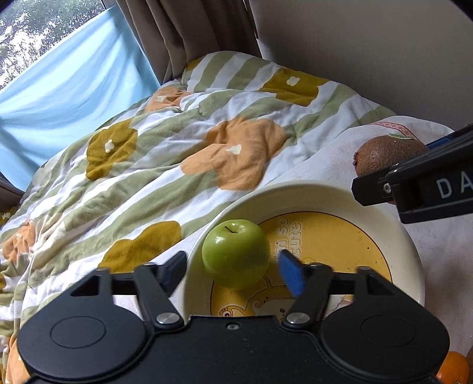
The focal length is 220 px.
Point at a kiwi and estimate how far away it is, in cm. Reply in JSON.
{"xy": [384, 154], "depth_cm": 10.5}
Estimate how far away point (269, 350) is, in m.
0.049
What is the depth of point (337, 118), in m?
0.509
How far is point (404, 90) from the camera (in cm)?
53.3
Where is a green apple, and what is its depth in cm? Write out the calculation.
Location: (236, 254)
Edge pixels: (212, 276), (262, 230)
Apparent size = √((262 − 212)² + (276 − 230)²) = 68 px
Actual size ≈ 4.8 cm
Depth = focal length × actual size / apparent size = 220 × 4.8 / 68 = 15.5 cm
